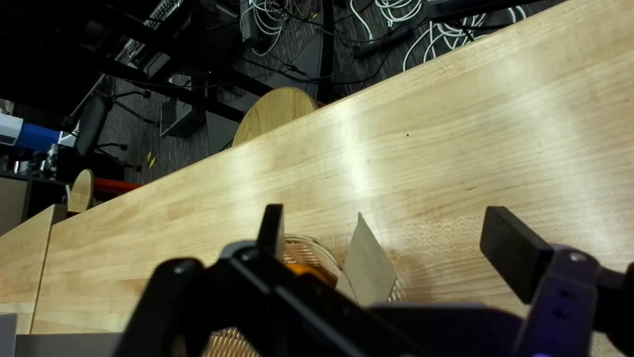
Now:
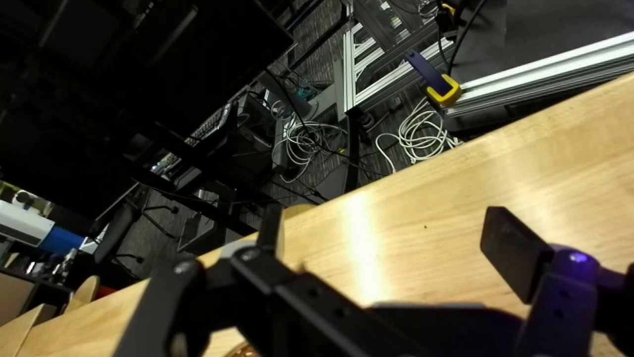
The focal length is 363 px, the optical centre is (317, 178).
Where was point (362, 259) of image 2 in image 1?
[354, 163]
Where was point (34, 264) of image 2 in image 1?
[19, 162]
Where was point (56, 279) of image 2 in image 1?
[47, 175]
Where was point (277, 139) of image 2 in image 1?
[242, 7]
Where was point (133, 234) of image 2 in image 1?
[110, 123]
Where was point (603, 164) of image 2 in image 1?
[556, 82]
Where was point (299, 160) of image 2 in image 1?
[270, 30]
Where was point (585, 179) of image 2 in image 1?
[540, 95]
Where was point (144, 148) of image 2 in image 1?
[102, 37]
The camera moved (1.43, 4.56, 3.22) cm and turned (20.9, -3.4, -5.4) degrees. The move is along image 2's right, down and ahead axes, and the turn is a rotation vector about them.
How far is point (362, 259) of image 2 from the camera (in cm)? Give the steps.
Same point in image 1: (354, 163)
Lens distortion: small
Corrected for the turn = (354, 163) rotated by (-20.9, 3.4, 5.4) degrees = (374, 305)
Shift in y = 305 − 259 = 46 px
Pixels from centre = 305 − 178 = 127 px
Depth = (focal length × move down − pixels from centre × move ahead) / shift = (363 × 4.56 − 127 × 3.22) / 46 = (1655.28 − 408.94) / 46 = 1246.34 / 46 = 27.1 cm
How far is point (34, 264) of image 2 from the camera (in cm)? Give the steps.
Same point in image 1: (19, 162)
Lens distortion: small
Corrected for the turn = (19, 162) rotated by (-20.9, 3.4, 5.4) degrees = (40, 268)
Shift in x = 40 − 34 = 6 px, too small to triangulate
Estimated depth ≈ 240.1 cm
